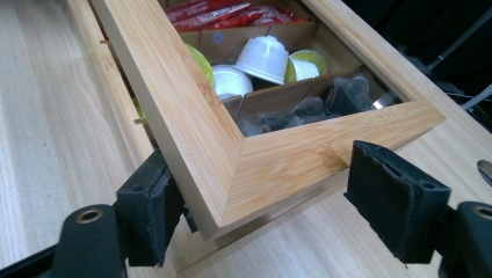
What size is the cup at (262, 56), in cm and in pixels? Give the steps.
Physical size: about 3.9 cm
Endpoints: (243, 49), (285, 64)
Size in the image = sqrt((285 - 243)^2 + (64 - 49)^2) = 45 px
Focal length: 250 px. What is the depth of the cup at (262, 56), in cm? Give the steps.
Distance from the camera = focal length * physical size / size in the image = 250 * 3.9 / 45 = 21.7 cm
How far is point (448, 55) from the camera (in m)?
1.726
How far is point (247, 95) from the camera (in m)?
0.173
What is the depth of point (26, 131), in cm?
19.2
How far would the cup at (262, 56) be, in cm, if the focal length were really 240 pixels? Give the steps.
Distance from the camera = focal length * physical size / size in the image = 240 * 3.9 / 45 = 20.8 cm
